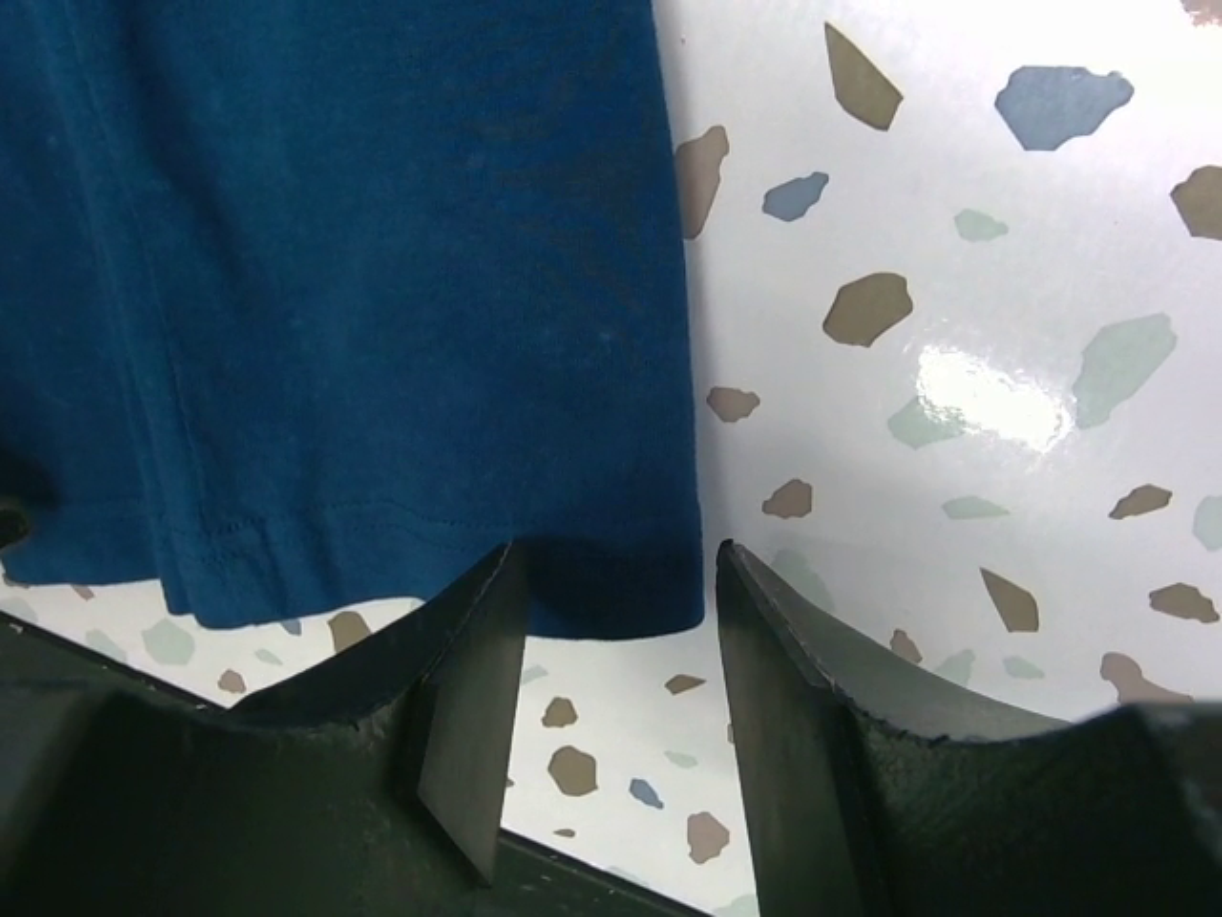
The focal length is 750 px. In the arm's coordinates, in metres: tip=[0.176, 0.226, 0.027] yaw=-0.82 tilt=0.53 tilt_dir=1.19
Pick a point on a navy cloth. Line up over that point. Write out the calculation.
Navy cloth: pixel (346, 300)
Where the gripper would land: (626, 547)
Offset right in the picture ≈ -0.057 m
Offset up in the picture ≈ 0.049 m
Picture right, in the arm's axes = (cos(yaw), sin(yaw)) = (cos(-0.82), sin(-0.82)) = (0.682, -0.731)
Picture up, in the arm's axes = (-sin(yaw), cos(yaw)) = (0.731, 0.682)
Move = offset right · picture right + offset up · picture up = -0.057 · (0.682, -0.731) + 0.049 · (0.731, 0.682) = (-0.003, 0.075) m
New position = tip + move = (0.176, 0.226) + (-0.003, 0.075) = (0.173, 0.301) m
Length of the move = √((-0.003)² + 0.075²) = 0.075 m
Already lined up (within 0.02 m)? 0.075 ≥ 0.02, so no
